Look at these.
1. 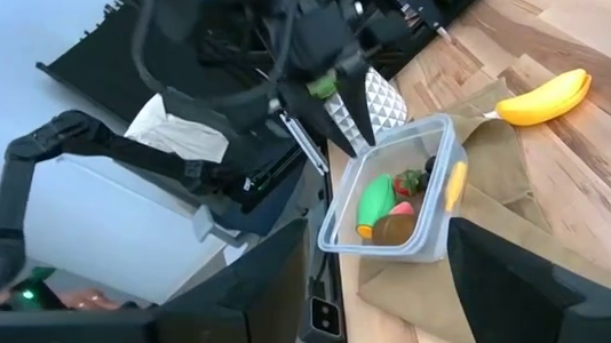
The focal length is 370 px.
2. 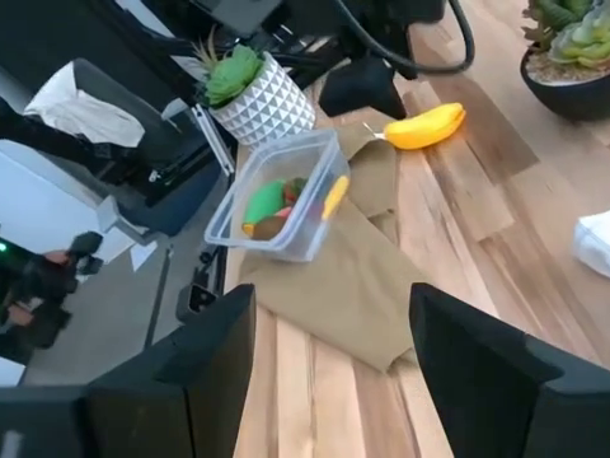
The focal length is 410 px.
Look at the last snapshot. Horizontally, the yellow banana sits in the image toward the right.
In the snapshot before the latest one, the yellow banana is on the right.
